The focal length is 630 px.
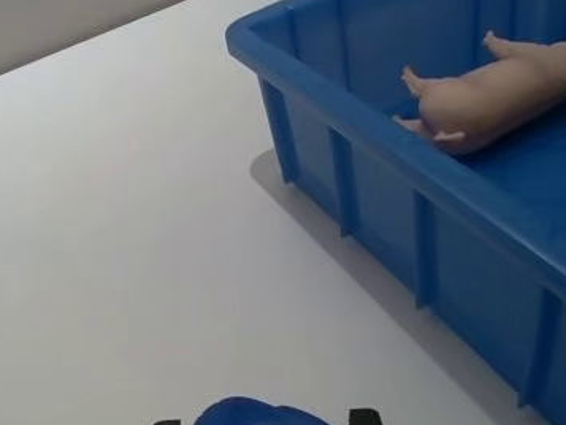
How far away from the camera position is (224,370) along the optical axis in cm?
21.4

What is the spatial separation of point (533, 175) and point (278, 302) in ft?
0.38

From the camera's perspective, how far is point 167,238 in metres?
0.27

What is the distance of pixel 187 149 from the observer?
1.041 ft

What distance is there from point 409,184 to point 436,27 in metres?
0.15

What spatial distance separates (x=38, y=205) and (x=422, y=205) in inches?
7.84

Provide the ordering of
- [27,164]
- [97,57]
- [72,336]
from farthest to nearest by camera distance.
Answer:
[97,57] > [27,164] > [72,336]

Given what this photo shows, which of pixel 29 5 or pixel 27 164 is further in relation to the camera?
pixel 29 5

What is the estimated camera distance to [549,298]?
0.15 m

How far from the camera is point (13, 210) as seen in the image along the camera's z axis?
0.30 metres

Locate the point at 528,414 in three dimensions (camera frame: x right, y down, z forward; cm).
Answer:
(7.1, 5.9, 18.5)

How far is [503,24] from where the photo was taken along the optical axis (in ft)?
1.04

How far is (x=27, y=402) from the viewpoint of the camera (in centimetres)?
21.5

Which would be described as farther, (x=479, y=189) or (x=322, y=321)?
(x=322, y=321)

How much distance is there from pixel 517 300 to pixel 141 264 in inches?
5.99

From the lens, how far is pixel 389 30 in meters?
0.28

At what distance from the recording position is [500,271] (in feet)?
0.54

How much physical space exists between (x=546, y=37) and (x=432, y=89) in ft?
0.33

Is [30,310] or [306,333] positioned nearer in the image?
[306,333]

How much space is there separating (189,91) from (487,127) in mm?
176

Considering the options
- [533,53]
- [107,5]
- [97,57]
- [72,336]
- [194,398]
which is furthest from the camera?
[107,5]

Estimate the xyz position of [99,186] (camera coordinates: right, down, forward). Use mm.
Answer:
(-91, -13, 304)

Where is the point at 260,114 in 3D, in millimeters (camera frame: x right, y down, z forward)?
(-12, -51, 331)
